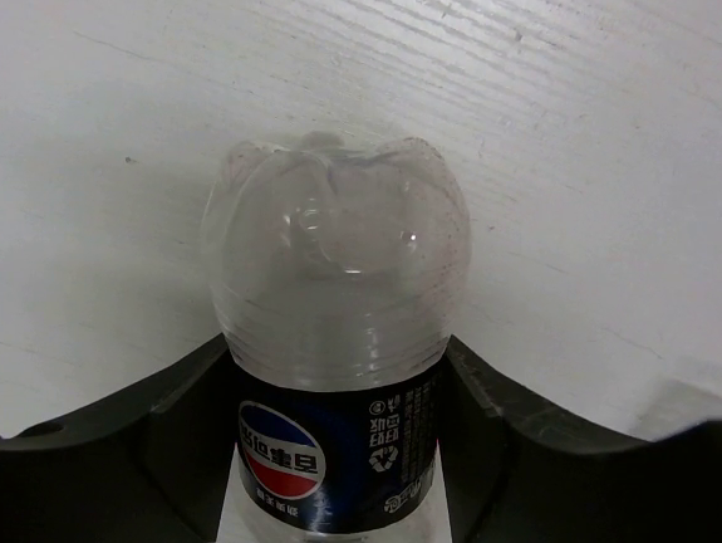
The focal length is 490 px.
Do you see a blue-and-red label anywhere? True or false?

True.

